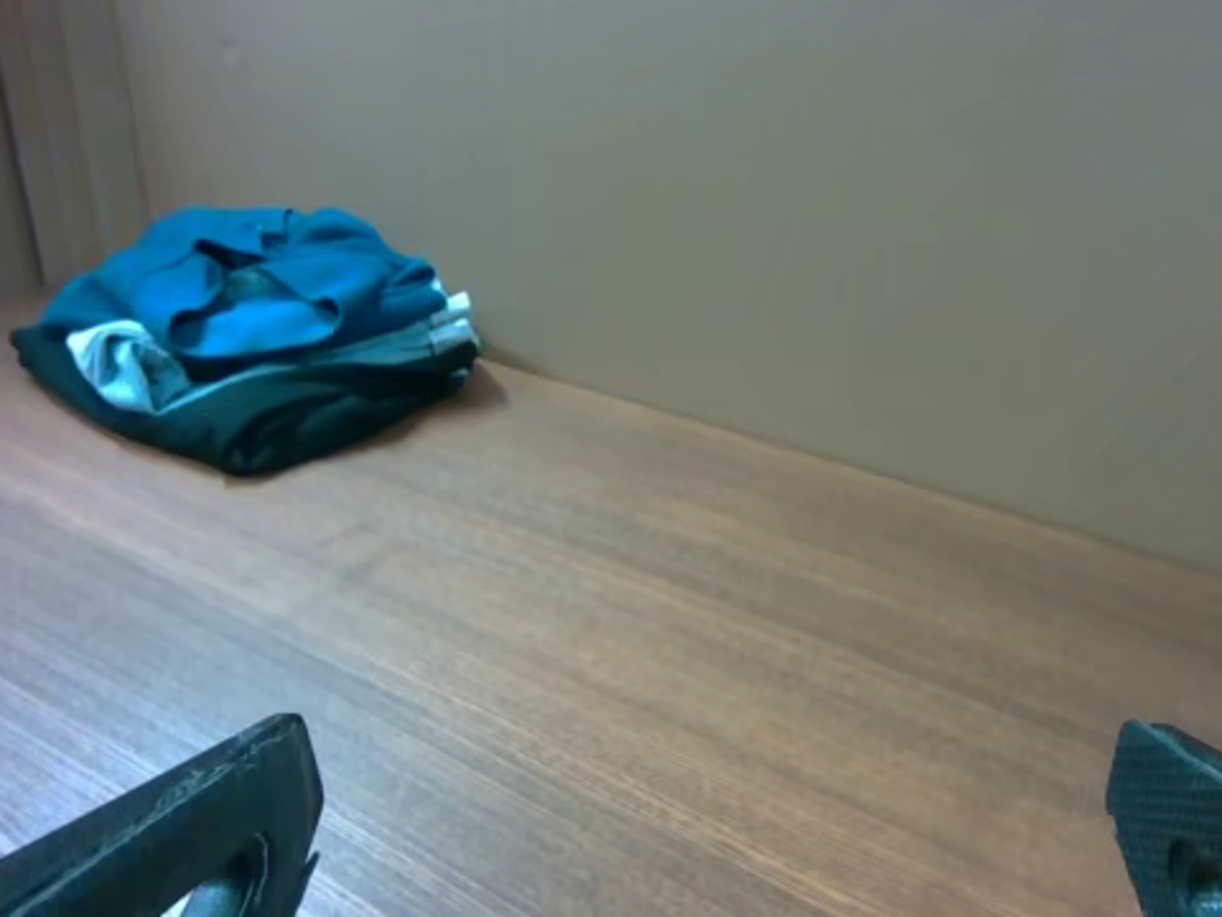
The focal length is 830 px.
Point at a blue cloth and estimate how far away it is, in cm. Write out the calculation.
Pixel: (258, 284)
Opposite edges: (64, 289), (439, 289)
Apparent size = 439 - 64 = 375 px
Real size: about 26.8 cm
Depth = focal length * real size / apparent size = 830 * 26.8 / 375 = 59.3 cm
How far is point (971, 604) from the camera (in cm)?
49.2
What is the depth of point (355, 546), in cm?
47.0
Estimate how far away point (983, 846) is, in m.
0.33
